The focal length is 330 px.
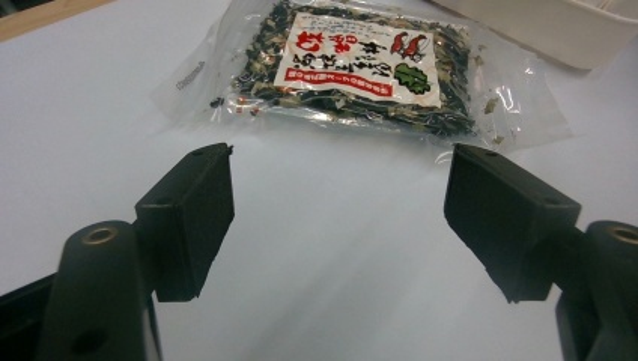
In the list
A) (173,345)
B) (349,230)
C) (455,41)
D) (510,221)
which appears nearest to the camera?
(510,221)

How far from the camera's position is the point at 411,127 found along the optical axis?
215 millimetres

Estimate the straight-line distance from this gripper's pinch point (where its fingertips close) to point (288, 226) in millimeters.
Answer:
89

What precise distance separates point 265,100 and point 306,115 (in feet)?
0.101

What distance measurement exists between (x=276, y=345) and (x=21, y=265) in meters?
0.136

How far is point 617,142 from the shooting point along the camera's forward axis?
9.71 inches

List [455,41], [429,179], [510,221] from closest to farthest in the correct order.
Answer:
[510,221], [429,179], [455,41]

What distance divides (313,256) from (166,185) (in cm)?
11.2

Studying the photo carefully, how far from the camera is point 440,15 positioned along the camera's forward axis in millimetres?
327

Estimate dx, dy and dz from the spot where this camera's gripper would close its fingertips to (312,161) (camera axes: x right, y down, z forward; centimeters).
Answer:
(-0.9, -0.8, 10.7)

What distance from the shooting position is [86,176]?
19.6 cm

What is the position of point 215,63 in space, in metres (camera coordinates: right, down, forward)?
(-0.078, -0.088, 0.246)

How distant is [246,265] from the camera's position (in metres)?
0.173

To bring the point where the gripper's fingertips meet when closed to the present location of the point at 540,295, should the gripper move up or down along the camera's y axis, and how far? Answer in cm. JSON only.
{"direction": "down", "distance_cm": 3.3}

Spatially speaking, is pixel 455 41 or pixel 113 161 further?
pixel 455 41

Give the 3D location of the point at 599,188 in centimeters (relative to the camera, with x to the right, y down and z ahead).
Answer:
(19.1, 0.5, 22.0)

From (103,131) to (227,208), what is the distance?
169 mm

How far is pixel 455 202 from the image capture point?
100mm

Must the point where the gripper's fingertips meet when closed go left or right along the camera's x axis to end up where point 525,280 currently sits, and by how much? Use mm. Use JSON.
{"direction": "right", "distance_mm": 46}

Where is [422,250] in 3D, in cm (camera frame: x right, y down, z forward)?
(5.9, 4.0, 18.6)

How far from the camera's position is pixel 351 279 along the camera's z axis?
0.173m

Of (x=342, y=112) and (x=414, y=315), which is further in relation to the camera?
(x=342, y=112)

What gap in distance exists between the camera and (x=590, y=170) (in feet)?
0.750

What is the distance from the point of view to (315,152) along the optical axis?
0.719ft

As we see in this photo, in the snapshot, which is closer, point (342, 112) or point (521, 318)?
point (521, 318)

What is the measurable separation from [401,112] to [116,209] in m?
0.185

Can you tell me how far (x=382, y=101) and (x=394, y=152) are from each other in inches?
1.43
